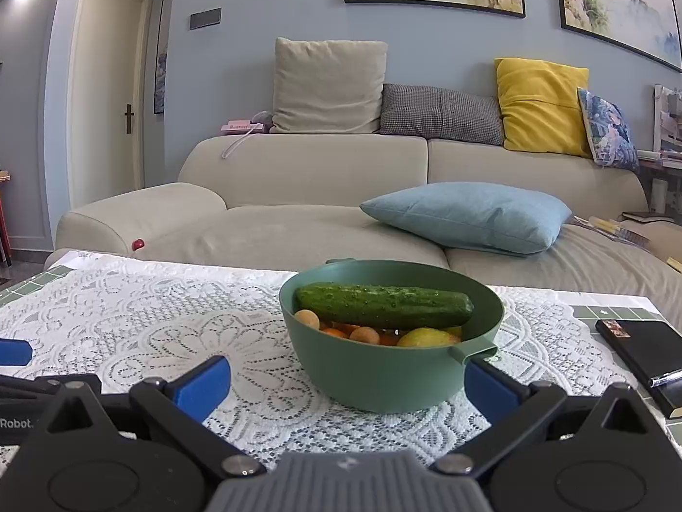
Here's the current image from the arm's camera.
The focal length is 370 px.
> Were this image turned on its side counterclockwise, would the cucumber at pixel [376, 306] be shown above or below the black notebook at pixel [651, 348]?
below
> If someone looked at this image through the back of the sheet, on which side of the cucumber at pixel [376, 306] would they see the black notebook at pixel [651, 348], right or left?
left
